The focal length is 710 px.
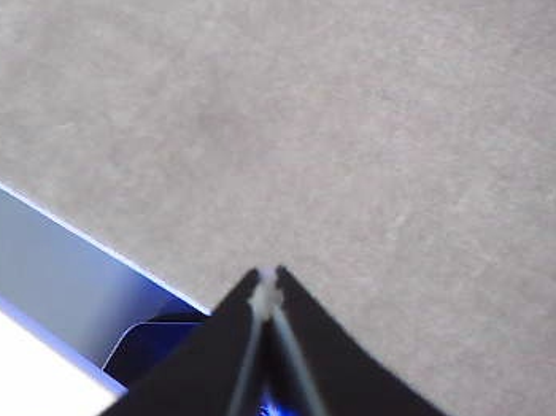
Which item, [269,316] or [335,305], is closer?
[269,316]

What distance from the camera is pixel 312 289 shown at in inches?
12.63

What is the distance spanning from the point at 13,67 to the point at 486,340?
0.277 meters

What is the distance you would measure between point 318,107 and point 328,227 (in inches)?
2.30

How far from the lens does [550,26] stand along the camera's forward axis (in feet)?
1.045

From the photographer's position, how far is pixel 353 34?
341mm

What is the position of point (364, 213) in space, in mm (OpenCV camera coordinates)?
(39, 2, 322)

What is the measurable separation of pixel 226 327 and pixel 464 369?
215 millimetres

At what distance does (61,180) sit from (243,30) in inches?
4.72

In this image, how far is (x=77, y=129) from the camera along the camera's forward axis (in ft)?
1.205

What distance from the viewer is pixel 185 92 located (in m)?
0.357

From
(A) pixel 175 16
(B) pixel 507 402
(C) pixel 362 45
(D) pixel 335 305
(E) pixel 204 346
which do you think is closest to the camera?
(E) pixel 204 346

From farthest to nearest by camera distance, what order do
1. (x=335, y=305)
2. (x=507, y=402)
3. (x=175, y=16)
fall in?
1. (x=175, y=16)
2. (x=335, y=305)
3. (x=507, y=402)

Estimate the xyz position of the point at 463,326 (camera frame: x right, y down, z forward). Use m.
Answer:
(0.076, 0.049, 0.303)

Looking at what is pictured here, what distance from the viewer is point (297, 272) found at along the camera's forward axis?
0.324 m

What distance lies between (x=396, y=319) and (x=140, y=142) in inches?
5.96

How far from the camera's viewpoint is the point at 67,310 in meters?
1.149

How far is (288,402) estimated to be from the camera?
0.106 meters

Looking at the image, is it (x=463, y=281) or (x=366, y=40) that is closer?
(x=463, y=281)

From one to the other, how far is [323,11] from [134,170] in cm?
12.3

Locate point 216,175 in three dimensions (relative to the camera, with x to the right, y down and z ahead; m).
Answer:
(-0.029, -0.016, 0.343)

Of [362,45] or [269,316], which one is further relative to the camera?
[362,45]

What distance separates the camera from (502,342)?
297mm
